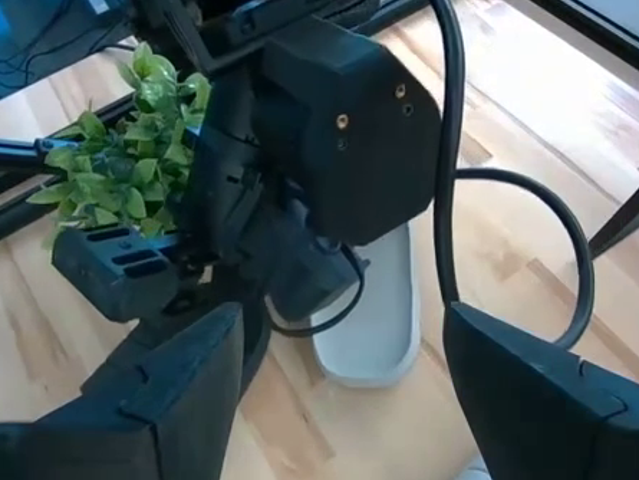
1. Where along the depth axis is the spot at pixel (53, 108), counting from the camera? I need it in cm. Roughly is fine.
51 cm
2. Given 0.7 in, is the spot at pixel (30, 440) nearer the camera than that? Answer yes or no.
No
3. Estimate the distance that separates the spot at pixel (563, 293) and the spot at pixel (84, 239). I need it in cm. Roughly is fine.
34 cm
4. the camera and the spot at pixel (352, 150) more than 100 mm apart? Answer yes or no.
Yes
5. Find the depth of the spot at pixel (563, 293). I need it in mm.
372 mm
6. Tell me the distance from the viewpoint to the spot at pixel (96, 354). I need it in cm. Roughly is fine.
38 cm
